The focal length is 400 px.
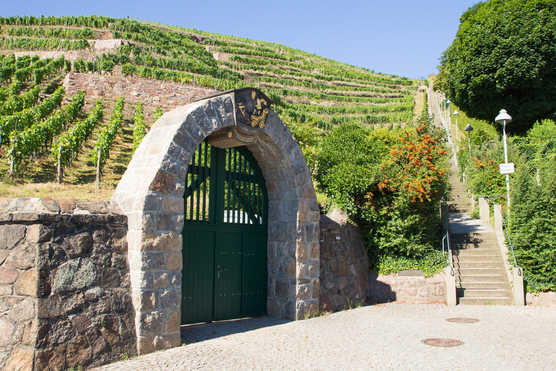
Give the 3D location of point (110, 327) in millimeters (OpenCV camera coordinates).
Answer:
(-2078, 1754, 5005)

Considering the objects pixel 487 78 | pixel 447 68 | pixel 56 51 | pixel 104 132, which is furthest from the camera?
pixel 56 51

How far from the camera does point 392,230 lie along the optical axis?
10.6 m

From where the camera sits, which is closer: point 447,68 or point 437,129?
point 437,129

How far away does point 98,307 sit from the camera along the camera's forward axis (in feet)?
16.3

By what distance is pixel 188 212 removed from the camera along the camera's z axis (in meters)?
8.75

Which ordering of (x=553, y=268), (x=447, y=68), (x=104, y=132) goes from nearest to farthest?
(x=553, y=268)
(x=104, y=132)
(x=447, y=68)

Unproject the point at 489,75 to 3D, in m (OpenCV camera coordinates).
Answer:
(11.05, -5.72, 20.72)

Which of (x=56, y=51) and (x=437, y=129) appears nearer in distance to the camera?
(x=437, y=129)

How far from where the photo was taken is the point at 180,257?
5701 millimetres

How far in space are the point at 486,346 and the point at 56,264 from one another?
239 inches

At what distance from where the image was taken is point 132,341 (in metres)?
5.20

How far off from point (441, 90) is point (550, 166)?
42.1 metres

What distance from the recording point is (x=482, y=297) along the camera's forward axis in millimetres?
9905

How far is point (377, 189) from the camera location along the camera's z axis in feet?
35.3

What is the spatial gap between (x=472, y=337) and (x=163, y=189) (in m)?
5.49

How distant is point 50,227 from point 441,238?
1046 cm

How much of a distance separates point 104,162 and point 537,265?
51.3 feet

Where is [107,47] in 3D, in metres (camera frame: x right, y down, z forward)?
(-19.25, -15.54, 45.34)

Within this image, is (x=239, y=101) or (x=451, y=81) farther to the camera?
(x=451, y=81)

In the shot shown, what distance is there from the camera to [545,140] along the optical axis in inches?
697

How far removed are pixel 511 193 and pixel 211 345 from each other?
28.7 feet

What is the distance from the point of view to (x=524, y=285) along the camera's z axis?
976 cm
